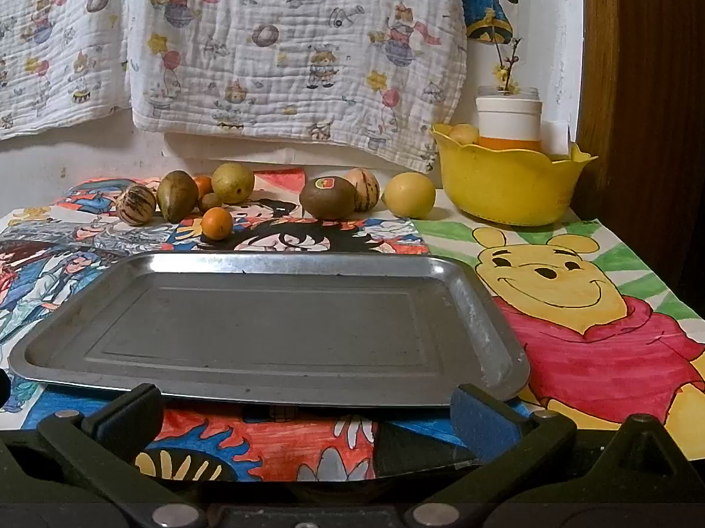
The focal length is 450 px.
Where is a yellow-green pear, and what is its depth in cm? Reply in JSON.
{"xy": [232, 182], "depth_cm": 54.0}
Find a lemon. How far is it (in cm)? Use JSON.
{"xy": [410, 196], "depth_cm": 49.5}
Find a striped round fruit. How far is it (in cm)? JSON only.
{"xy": [136, 206], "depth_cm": 47.2}
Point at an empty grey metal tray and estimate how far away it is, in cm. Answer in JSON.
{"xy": [266, 329], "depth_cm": 29.6}
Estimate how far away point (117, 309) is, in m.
0.318
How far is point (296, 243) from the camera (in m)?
0.437
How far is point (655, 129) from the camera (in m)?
0.432
